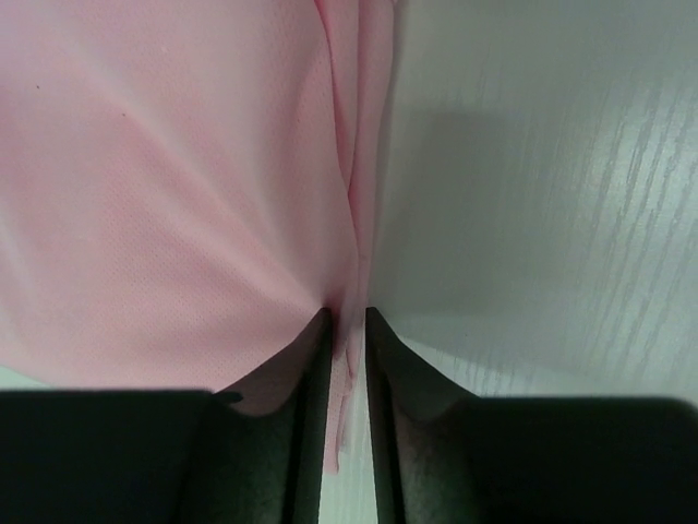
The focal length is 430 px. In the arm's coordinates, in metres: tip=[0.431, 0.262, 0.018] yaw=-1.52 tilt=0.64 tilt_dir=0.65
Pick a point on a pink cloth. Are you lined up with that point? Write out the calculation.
Pink cloth: at (190, 141)
Where the gripper would land if it went straight down: (346, 318)
Error right in the image: about -0.051 m
Error up in the image: about 0.059 m
Image right, in the arm's axes = (cos(yaw), sin(yaw)) = (cos(-1.52), sin(-1.52)) = (0.051, -0.999)
Image up, in the arm's axes = (-sin(yaw), cos(yaw)) = (0.999, 0.051)
Move = error right * image right + error up * image up = -0.051 * (0.051, -0.999) + 0.059 * (0.999, 0.051) = (0.056, 0.054) m
New position = tip + move = (0.431, 0.262) + (0.056, 0.054) = (0.487, 0.316) m
Length of the move = sqrt(0.056^2 + 0.054^2) = 0.078 m
Lined up (within 0.02 m)? 0.078 >= 0.02, so no
